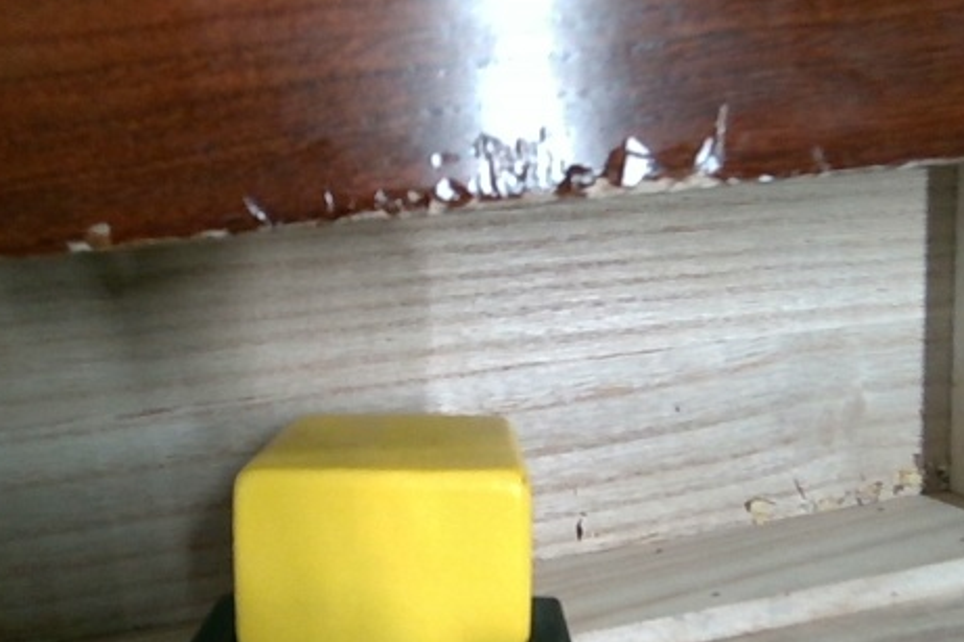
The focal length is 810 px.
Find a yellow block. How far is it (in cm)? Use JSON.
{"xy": [383, 523], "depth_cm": 13.2}
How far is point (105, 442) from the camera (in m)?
0.197
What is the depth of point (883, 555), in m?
0.214
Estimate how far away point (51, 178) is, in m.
0.104
